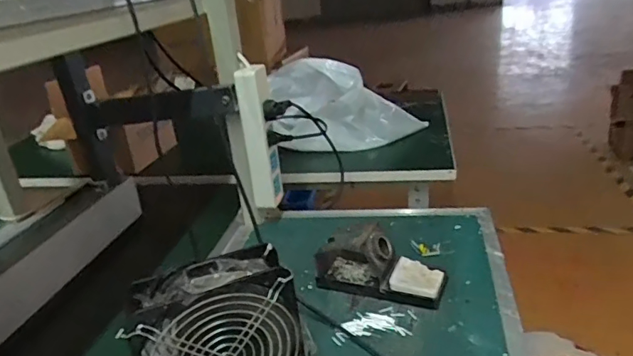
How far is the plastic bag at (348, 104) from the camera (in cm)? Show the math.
Endpoints: (271, 123), (429, 123)
Real size ≈ 35.1 cm
Apparent size = 429 − 271 = 158 px
Focal length ≈ 490 px
Distance from the camera = focal length × real size / apparent size = 490 × 35.1 / 158 = 108.9 cm
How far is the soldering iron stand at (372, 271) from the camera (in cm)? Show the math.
Endpoints: (314, 254), (447, 279)
Real size ≈ 17.3 cm
Apparent size = √((447 − 314)² + (279 − 254)²) = 135 px
Distance from the camera = focal length × real size / apparent size = 490 × 17.3 / 135 = 62.8 cm
